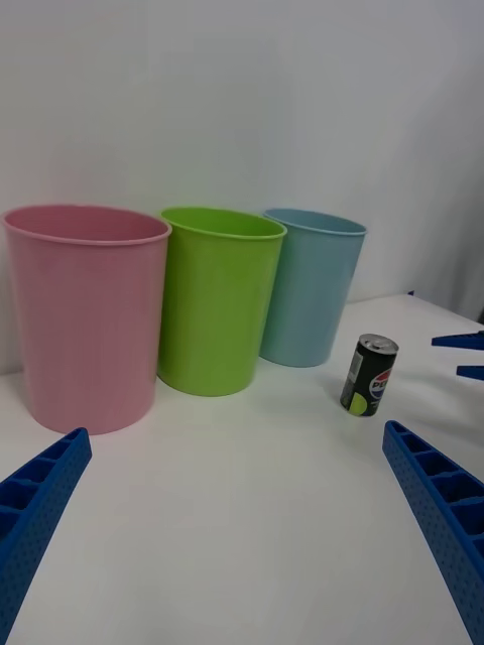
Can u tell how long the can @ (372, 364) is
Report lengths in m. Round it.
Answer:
0.11m, roughly.
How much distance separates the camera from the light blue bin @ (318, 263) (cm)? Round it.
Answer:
55cm, roughly.
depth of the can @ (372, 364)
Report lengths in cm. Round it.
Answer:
Roughly 49cm from the viewpoint.
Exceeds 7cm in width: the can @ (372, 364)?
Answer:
no
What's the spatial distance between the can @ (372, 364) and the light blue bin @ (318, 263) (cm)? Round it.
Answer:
They're about 16cm apart.
